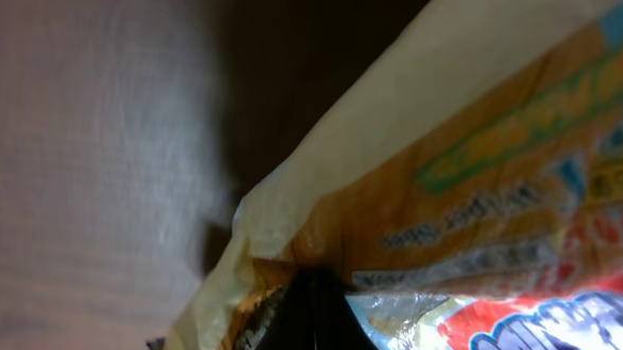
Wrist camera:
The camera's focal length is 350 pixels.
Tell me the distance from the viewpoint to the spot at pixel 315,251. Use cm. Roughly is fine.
About 9 centimetres.
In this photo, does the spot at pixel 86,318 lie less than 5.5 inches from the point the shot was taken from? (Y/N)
Y
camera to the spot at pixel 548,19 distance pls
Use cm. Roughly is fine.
It's about 7 centimetres away.
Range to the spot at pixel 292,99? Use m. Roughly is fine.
The spot at pixel 292,99 sits about 0.08 metres away.
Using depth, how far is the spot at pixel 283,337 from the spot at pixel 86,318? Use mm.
The distance is about 85 millimetres.
